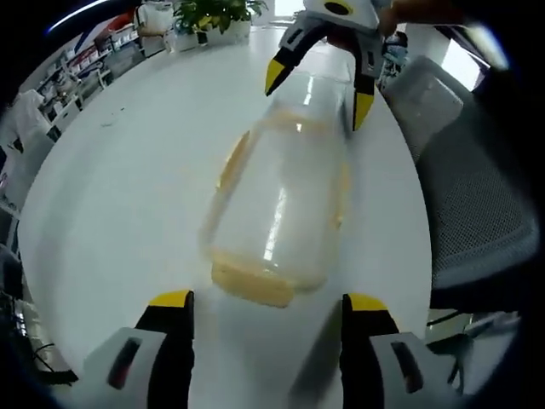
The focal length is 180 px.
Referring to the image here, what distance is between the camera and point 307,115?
22.7cm

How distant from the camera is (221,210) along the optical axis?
0.158 m

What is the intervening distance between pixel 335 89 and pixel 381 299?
353 millimetres

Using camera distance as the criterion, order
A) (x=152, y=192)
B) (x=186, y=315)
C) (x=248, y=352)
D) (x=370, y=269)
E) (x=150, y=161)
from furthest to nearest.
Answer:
1. (x=150, y=161)
2. (x=152, y=192)
3. (x=370, y=269)
4. (x=248, y=352)
5. (x=186, y=315)

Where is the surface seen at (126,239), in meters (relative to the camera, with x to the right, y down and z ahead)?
(-0.151, 0.030, 0.142)

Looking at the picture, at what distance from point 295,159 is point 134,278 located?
20.4 centimetres

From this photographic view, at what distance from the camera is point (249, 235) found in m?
0.148

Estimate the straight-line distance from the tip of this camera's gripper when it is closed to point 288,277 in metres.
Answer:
0.018

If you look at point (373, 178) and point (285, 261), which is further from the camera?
point (373, 178)

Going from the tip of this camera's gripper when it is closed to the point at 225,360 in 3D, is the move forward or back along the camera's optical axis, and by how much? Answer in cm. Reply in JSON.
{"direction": "back", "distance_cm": 2.3}

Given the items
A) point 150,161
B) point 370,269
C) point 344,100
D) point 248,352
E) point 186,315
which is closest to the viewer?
point 186,315

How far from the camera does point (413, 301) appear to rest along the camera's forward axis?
118 mm

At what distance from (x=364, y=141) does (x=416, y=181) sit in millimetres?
93

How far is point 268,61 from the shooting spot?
35.2 centimetres

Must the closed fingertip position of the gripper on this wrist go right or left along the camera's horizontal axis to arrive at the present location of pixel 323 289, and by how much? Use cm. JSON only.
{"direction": "right", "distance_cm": 4.4}

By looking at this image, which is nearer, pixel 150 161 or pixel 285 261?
pixel 285 261

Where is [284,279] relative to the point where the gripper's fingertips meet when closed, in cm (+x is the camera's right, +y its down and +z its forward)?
(1.3, 0.2, 0.8)

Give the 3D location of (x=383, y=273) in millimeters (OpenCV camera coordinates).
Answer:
(101, 57, 133)

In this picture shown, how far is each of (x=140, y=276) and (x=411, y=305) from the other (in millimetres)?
260

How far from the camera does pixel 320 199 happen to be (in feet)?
0.539

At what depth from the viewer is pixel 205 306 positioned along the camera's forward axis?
121mm

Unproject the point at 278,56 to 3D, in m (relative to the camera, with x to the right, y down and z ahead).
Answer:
(0.009, -0.183, 0.156)

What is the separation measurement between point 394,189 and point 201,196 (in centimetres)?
21.2

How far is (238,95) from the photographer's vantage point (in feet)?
0.831

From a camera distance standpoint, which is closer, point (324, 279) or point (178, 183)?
point (324, 279)

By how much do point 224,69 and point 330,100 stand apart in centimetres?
27.6

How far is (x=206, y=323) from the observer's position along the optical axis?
11.4cm
